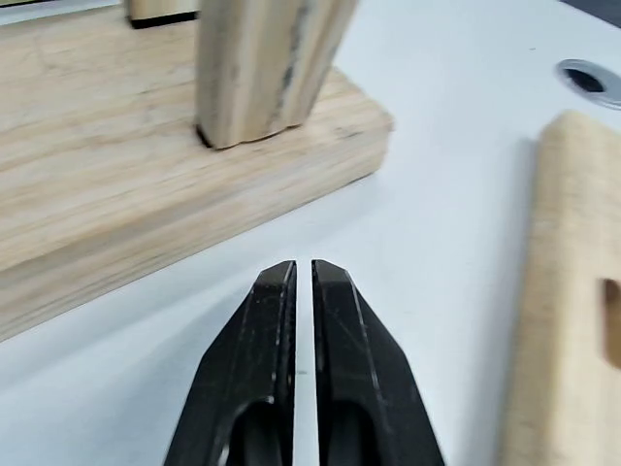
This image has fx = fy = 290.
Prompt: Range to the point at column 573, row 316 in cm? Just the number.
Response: 9.7

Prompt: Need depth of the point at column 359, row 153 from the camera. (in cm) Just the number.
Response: 13.1

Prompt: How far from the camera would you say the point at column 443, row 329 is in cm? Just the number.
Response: 10.7

